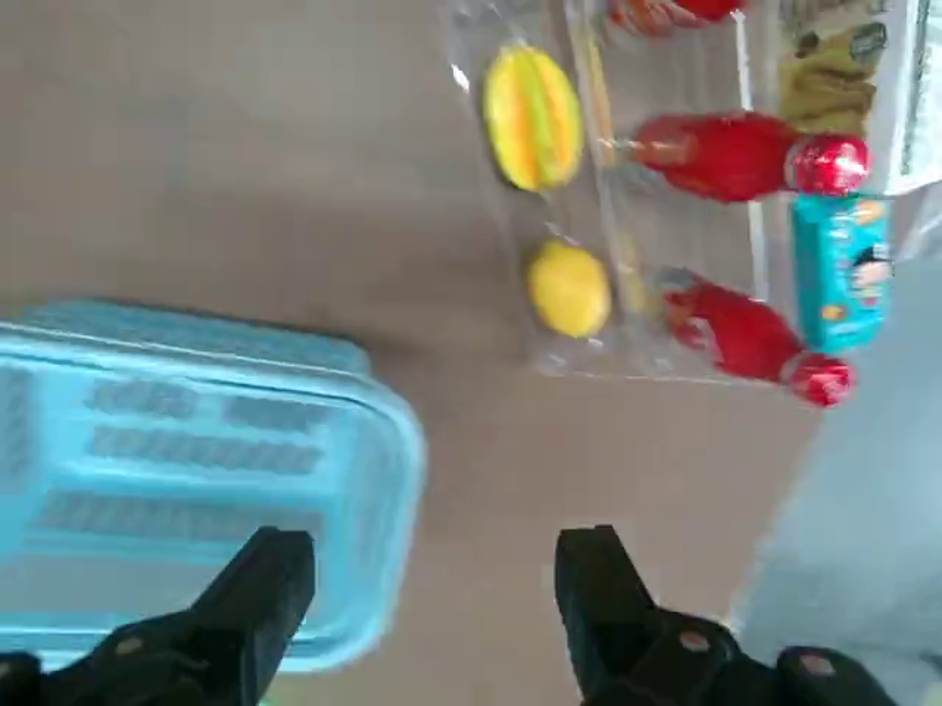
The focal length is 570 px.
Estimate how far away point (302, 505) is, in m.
0.54
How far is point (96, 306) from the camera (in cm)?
44.5
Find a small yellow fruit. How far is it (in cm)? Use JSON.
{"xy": [568, 287], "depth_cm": 47.5}
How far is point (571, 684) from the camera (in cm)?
73.7
